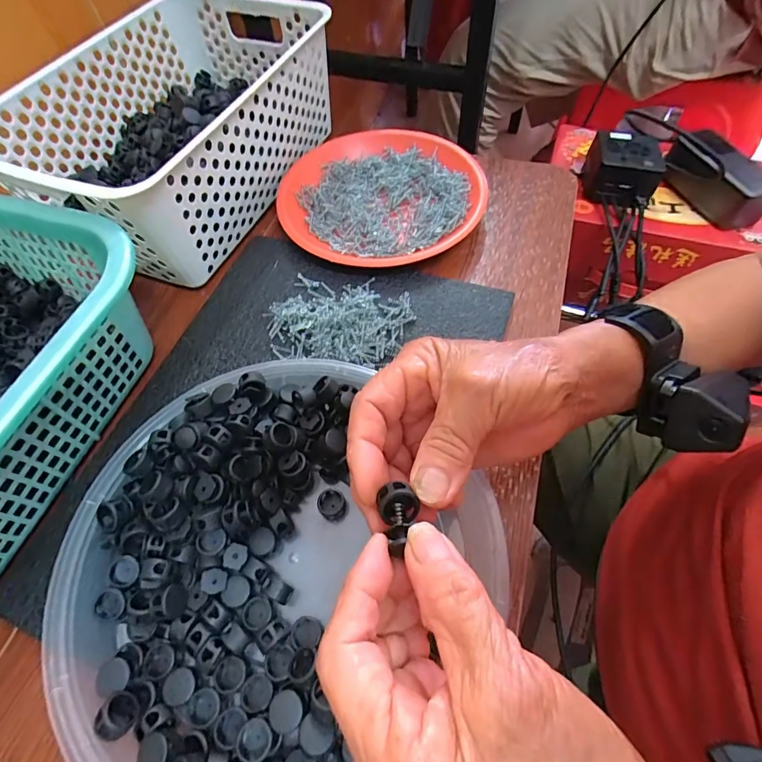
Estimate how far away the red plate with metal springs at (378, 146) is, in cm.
41.4
